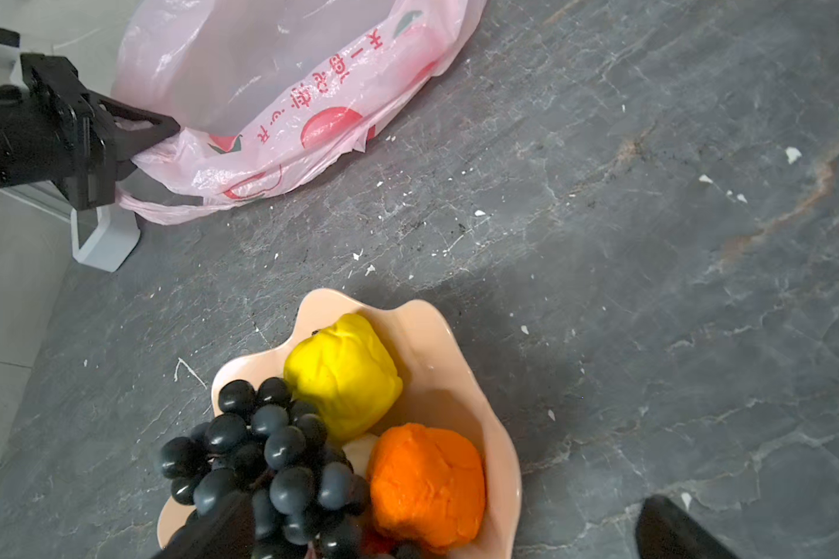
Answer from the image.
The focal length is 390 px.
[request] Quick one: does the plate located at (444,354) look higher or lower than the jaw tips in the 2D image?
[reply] higher
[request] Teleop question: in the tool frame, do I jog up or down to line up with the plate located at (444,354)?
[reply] down
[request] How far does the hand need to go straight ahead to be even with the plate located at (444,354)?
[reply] ~14 centimeters
